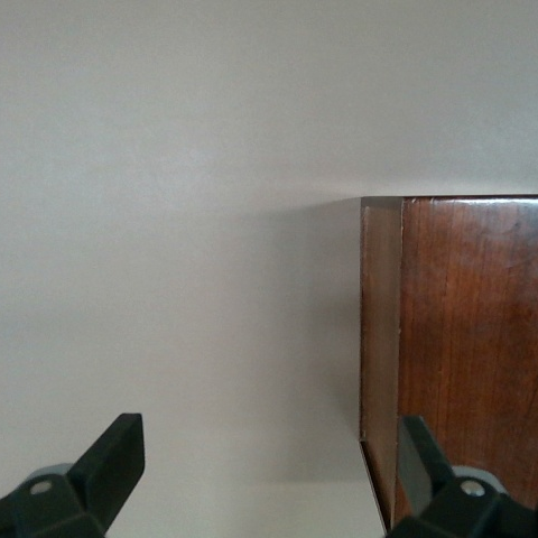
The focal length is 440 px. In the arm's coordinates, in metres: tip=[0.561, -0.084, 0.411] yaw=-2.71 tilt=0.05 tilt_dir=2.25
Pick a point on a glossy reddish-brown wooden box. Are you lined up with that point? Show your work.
Glossy reddish-brown wooden box: at (508, 307)
Where the gripper would land: (287, 278)
Offset right in the picture ≈ 0.193 m
Offset up in the picture ≈ 0.001 m
Picture right, in the arm's axes = (cos(yaw), sin(yaw)) = (cos(-2.71), sin(-2.71)) = (-0.908, -0.418)
Picture up, in the arm's axes = (-sin(yaw), cos(yaw)) = (0.418, -0.908)
Move = offset right × picture right + offset up × picture up = 0.193 × (-0.908, -0.418) + 0.001 × (0.418, -0.908) = (-0.175, -0.082) m
Goal = tip + move = (0.561, -0.084) + (-0.175, -0.082) = (0.386, -0.166) m
Distance to move = √((-0.175)² + (-0.082)²) = 0.193 m
Lined up (within 0.02 m)? 0.193 ≥ 0.02, so no
